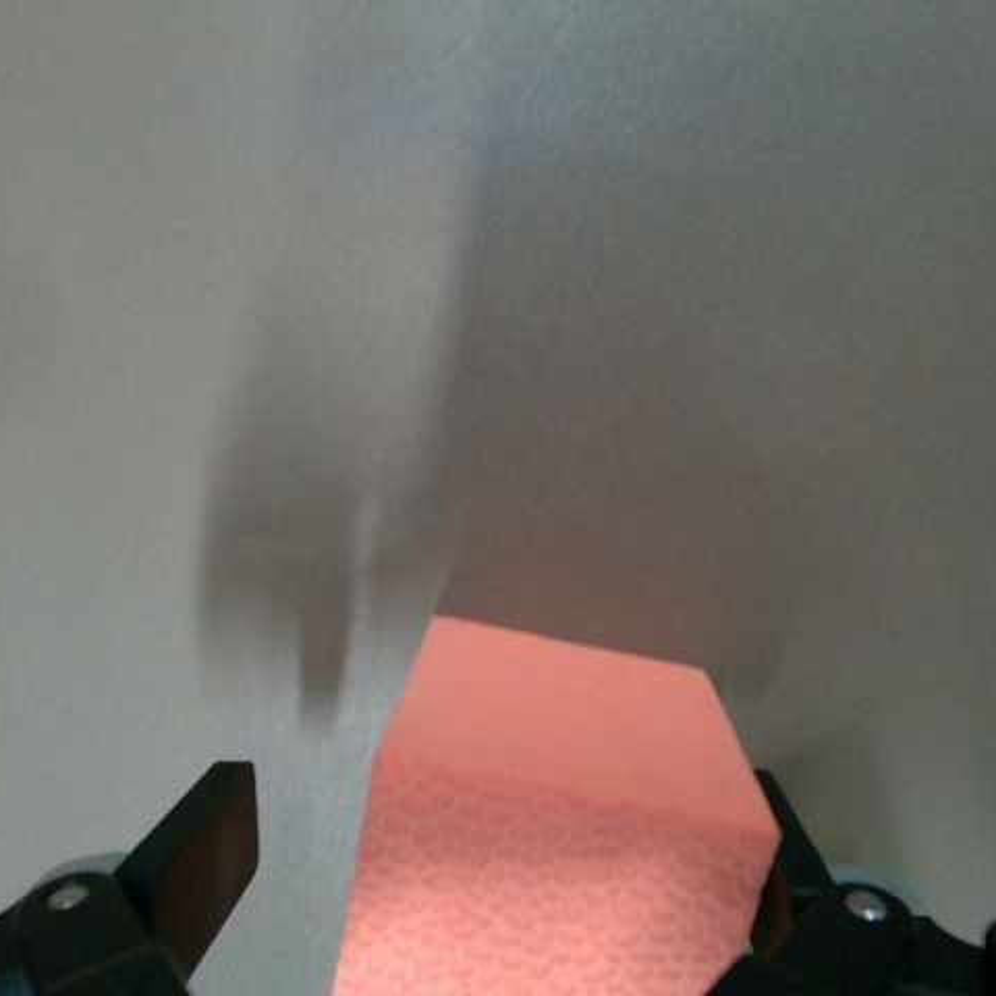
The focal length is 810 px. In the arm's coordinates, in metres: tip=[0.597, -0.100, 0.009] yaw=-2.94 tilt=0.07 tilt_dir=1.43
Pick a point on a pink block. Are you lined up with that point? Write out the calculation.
Pink block: at (571, 828)
Spot straight below the gripper: (493, 810)
Error right in the image ≈ 0.015 m
Error up in the image ≈ 0.023 m, after correcting for the viewing angle (in raw pixels, the point is below the landing spot)
Image right, in the arm's axes = (cos(yaw), sin(yaw)) = (cos(-2.94), sin(-2.94)) = (-0.980, -0.200)
Image up, in the arm's axes = (-sin(yaw), cos(yaw)) = (0.200, -0.980)
Move = error right × image right + error up × image up = 0.015 × (-0.980, -0.200) + 0.023 × (0.200, -0.980) = (-0.010, -0.026) m
New position = tip + move = (0.597, -0.100) + (-0.010, -0.026) = (0.587, -0.126) m
Distance to move = √((-0.010)² + (-0.026)²) = 0.028 m
Lined up (within 0.02 m)? 0.028 ≥ 0.02, so no
